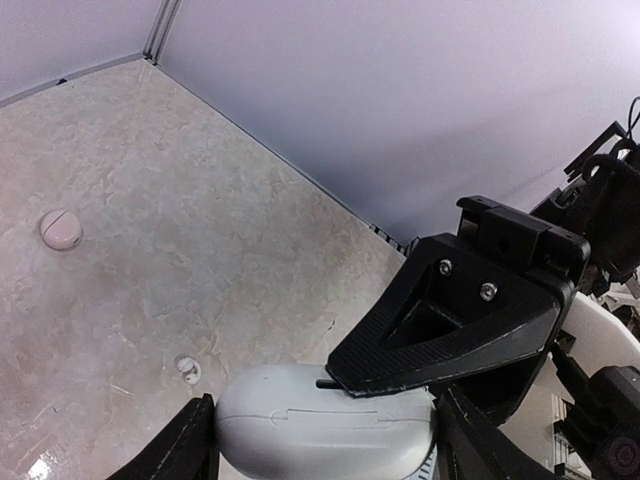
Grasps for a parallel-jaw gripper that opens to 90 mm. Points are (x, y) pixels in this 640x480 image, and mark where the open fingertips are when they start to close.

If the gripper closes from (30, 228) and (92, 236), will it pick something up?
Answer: Yes

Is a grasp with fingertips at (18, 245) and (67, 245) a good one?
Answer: No

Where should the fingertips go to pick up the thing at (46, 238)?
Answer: [[33, 235], [88, 231]]

